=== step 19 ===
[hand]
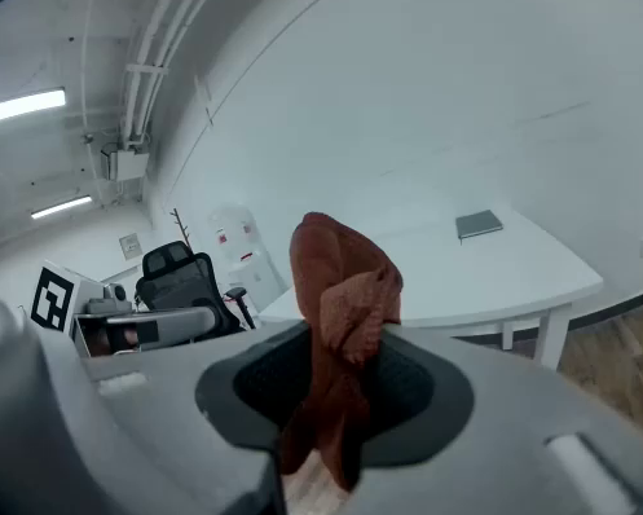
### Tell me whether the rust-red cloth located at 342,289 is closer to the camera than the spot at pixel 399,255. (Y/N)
Y.

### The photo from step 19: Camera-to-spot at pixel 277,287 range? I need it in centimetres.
164.4 cm.

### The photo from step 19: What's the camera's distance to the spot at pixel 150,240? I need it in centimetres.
410.1 cm.

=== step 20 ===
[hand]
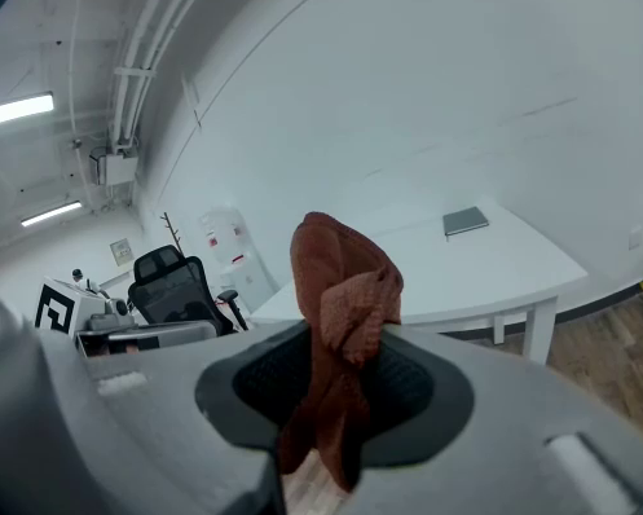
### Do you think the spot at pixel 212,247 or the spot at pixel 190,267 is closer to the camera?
The spot at pixel 190,267.

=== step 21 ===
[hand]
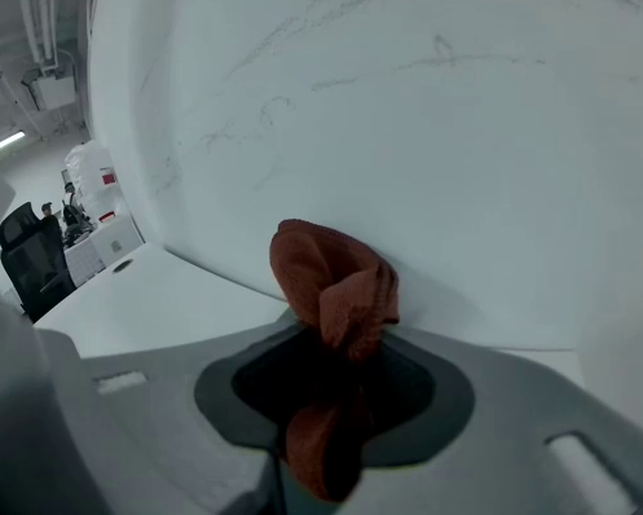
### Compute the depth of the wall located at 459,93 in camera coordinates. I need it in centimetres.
5.0 cm.

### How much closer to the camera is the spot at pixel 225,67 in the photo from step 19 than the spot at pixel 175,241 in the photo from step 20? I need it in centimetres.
106.8 cm.

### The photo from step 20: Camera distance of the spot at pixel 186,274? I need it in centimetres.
120.9 cm.

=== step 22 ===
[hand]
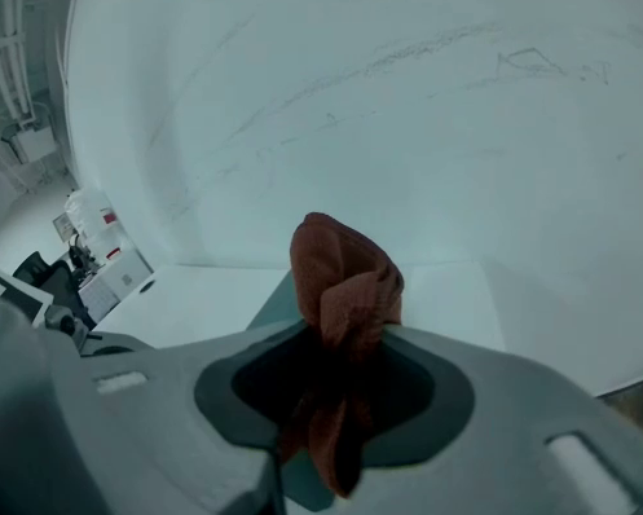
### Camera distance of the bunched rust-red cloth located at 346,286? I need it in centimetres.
9.8 cm.

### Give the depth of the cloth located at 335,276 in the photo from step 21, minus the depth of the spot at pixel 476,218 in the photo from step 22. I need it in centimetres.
-3.9 cm.

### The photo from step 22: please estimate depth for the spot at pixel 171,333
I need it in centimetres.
29.8 cm.

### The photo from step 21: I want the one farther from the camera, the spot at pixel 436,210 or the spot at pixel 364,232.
The spot at pixel 364,232.

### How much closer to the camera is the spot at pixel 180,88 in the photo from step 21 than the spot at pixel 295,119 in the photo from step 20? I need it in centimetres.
81.6 cm.

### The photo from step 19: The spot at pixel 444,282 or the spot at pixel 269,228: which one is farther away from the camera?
The spot at pixel 269,228.

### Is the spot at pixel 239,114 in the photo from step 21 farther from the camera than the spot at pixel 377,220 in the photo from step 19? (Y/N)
N.

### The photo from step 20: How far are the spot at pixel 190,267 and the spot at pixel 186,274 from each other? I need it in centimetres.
5.9 cm.

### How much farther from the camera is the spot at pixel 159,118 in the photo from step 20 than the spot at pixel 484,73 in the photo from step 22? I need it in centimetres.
165.3 cm.

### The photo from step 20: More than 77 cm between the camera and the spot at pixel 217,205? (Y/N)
Y.

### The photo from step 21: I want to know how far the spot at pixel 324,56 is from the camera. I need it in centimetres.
6.6 cm.

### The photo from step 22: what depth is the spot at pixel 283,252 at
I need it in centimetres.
30.3 cm.

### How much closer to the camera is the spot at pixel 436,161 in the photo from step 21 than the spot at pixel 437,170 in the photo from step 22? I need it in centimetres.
7.3 cm.

